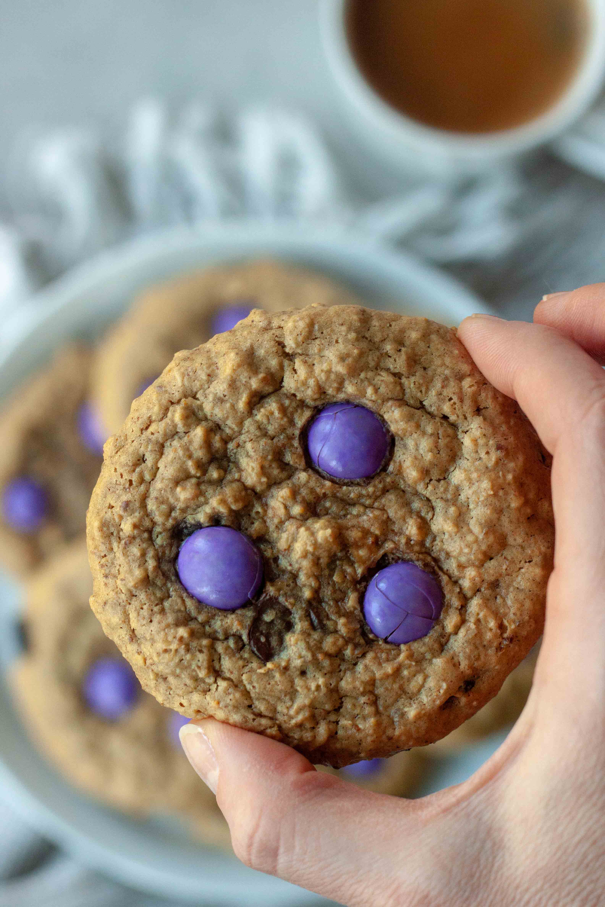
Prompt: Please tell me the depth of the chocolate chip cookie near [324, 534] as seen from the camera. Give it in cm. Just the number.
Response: 19.9

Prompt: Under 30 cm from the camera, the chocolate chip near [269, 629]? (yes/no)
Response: Yes

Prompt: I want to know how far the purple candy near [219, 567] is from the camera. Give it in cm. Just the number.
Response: 19.5

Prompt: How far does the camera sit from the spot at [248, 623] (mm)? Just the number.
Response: 201

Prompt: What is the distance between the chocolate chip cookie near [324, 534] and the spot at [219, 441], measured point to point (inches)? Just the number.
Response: 0.9

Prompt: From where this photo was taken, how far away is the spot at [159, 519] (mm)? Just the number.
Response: 201

